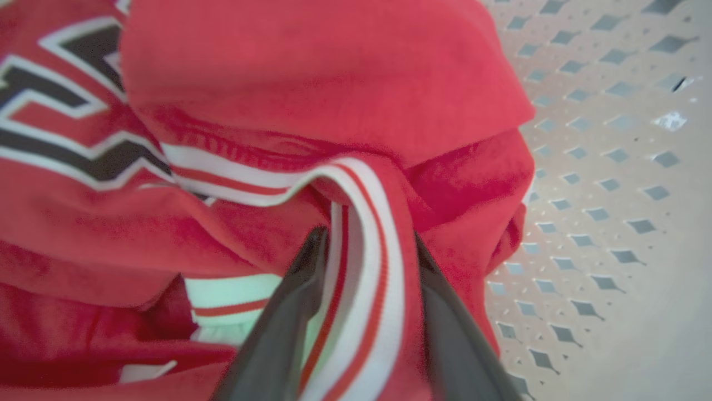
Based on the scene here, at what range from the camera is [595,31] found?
8.9 cm

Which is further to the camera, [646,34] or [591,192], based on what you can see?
[591,192]

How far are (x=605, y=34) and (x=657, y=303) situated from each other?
0.092 meters

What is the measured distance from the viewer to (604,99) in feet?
0.322

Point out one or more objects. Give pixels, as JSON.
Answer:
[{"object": "clothing", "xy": [311, 67]}]

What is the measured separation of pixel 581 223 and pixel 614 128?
0.038 metres

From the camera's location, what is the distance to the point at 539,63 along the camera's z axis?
0.110 meters

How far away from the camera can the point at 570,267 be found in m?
0.105

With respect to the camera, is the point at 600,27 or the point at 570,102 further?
the point at 570,102

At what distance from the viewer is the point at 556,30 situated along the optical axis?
9.8cm

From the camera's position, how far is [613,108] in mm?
97

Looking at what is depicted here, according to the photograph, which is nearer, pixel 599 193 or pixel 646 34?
pixel 646 34

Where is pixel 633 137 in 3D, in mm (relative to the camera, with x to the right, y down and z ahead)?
(102, -28, 94)

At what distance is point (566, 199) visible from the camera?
114 millimetres

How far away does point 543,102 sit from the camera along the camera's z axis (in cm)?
11.6

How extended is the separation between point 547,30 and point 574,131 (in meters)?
0.041

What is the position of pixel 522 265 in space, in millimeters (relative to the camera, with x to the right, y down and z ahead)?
(73, 24, 118)
